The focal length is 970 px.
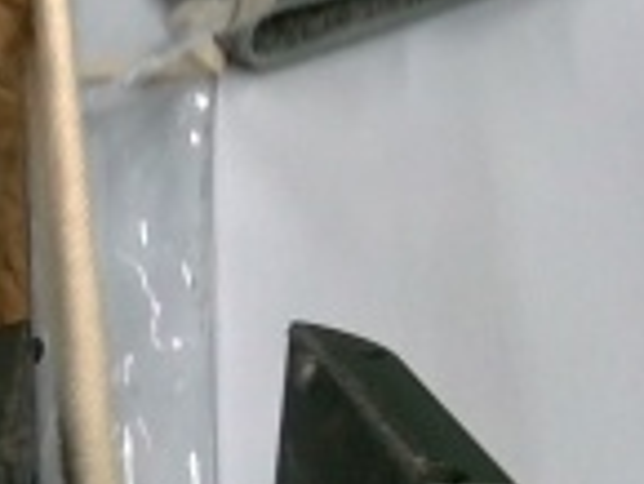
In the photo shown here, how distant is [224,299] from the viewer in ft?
0.978

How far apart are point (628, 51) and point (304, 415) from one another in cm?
28.7

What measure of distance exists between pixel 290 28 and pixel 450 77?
0.183 ft

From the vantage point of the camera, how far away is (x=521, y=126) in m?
0.344

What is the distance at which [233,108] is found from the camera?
0.336m

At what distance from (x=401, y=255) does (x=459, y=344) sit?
3.3cm

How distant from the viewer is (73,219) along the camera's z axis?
0.115 metres

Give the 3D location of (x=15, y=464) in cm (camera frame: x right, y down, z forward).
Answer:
(-2.6, 1.9, 7.8)

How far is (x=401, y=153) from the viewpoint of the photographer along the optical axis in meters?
0.333

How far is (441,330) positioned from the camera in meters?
0.301

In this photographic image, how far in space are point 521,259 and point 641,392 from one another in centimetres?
5.1

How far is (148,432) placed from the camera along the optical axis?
0.273 metres

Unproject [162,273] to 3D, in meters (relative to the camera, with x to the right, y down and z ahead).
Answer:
(-0.050, 0.009, 0.300)

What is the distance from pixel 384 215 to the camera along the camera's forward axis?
320 mm

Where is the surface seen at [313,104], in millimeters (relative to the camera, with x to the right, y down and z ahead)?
(-5, -46, 340)

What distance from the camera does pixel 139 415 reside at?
276 mm
